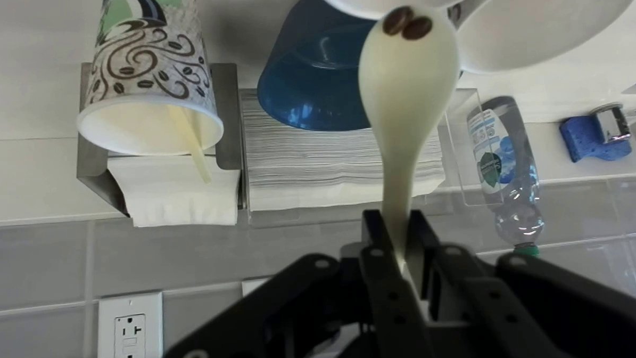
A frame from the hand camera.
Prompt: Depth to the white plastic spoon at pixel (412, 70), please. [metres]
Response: 0.152

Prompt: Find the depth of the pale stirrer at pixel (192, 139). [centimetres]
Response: 29.0

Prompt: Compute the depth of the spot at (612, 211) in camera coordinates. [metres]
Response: 0.638

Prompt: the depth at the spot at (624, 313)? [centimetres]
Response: 9.4

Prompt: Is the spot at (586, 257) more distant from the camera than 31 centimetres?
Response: Yes

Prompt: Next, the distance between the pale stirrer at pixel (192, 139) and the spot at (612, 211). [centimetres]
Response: 68.3

